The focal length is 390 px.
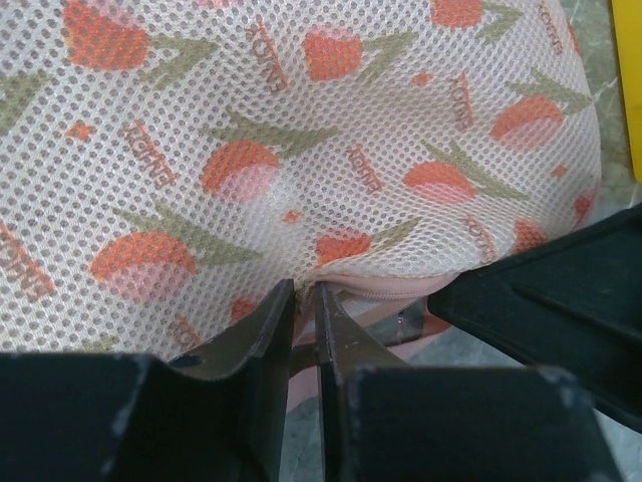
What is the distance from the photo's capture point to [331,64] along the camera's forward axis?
5.70 inches

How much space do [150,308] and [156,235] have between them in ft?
0.079

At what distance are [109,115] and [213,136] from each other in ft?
0.106

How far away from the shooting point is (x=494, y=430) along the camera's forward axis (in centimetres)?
3.0

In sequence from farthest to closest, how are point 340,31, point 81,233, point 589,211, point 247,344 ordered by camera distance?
point 589,211 → point 340,31 → point 81,233 → point 247,344

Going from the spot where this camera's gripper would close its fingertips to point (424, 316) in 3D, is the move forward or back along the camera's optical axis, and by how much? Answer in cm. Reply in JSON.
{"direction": "forward", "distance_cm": 4.0}

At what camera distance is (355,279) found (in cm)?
14.4

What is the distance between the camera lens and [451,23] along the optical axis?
0.501 feet

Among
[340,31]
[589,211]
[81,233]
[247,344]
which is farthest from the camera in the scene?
[589,211]

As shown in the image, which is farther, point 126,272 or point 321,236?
point 321,236

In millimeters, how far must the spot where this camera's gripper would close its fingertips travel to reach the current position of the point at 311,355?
33

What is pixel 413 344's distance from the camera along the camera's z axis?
0.625ft

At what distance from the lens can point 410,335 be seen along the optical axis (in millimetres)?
191

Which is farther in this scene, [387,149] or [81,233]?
[387,149]

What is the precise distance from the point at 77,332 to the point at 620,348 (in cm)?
17.0

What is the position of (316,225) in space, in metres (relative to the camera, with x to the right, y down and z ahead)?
(-0.001, -0.007, 0.150)

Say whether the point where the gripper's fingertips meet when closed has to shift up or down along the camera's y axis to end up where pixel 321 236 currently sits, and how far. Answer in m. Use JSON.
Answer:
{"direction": "up", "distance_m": 0.020}

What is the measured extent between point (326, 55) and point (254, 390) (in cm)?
12.0

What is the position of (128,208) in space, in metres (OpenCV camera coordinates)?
(-0.061, -0.011, 0.125)

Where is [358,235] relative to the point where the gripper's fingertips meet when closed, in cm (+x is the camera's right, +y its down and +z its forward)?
(2.1, -2.1, 0.1)

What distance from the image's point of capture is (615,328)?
12.2cm

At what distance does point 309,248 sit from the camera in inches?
5.87

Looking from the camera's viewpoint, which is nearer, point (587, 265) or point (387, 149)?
point (587, 265)

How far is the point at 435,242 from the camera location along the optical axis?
0.147 meters

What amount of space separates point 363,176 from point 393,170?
0.013m

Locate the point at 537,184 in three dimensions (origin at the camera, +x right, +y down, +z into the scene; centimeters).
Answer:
(9.2, -2.5, 16.5)

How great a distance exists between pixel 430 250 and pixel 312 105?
0.229 ft
